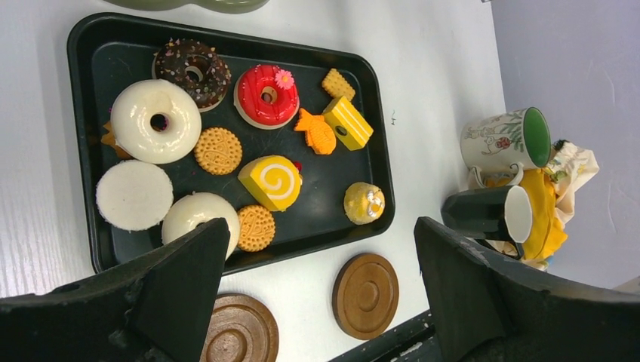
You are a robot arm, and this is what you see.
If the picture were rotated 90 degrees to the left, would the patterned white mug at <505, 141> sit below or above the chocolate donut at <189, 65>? above
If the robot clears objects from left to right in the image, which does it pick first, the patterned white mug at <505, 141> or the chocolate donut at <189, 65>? the chocolate donut
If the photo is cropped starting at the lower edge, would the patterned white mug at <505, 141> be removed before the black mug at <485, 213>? no
